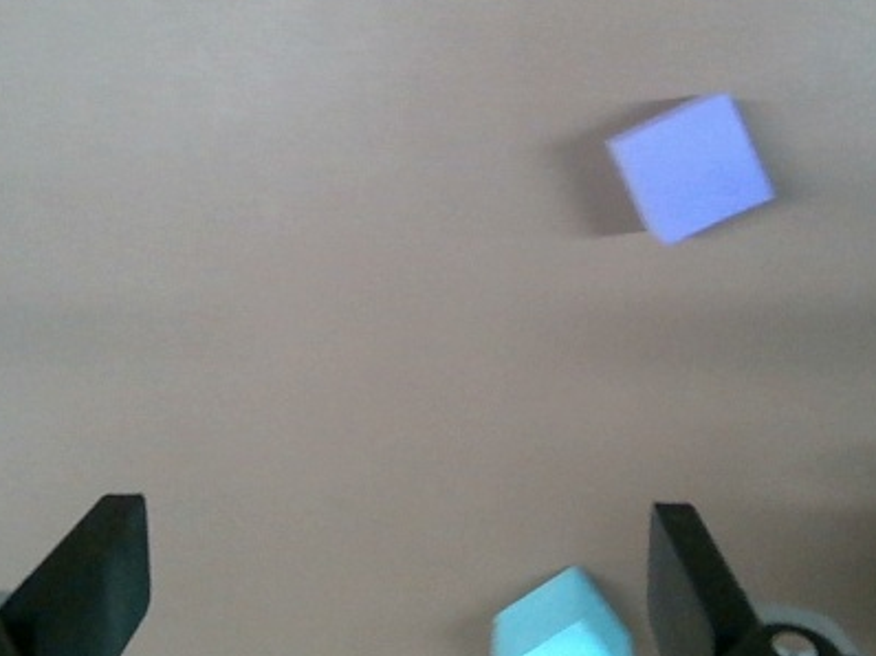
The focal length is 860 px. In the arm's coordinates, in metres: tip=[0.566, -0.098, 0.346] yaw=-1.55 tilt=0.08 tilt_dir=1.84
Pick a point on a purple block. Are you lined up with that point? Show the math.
Purple block: pixel (690, 164)
Going straight down, the gripper lands at: (485, 262)
Offset right in the image ≈ 0.108 m
Offset up in the image ≈ 0.059 m
Image right, in the arm's axes = (cos(yaw), sin(yaw)) = (cos(-1.55), sin(-1.55)) = (0.021, -1.000)
Image up, in the arm's axes = (-sin(yaw), cos(yaw)) = (1.000, 0.021)
Move = offset right · image right + offset up · image up = 0.108 · (0.021, -1.000) + 0.059 · (1.000, 0.021) = (0.061, -0.107) m
Target = tip + move = (0.566, -0.098) + (0.061, -0.107) = (0.627, -0.205) m
Distance to move = √(0.061² + (-0.107)²) = 0.123 m
Lined up (within 0.02 m)? 0.123 ≥ 0.02, so no
